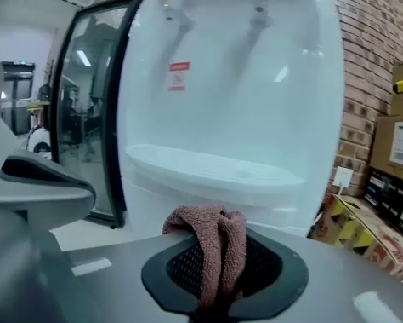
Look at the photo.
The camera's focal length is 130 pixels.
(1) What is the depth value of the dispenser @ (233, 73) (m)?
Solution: 0.134 m
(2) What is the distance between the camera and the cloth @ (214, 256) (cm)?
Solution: 6.8 cm
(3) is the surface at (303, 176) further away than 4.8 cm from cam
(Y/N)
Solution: Y
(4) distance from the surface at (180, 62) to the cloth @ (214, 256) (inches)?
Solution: 8.7 in
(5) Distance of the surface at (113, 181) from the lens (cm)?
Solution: 49.2 cm
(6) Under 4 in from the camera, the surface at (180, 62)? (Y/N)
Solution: N
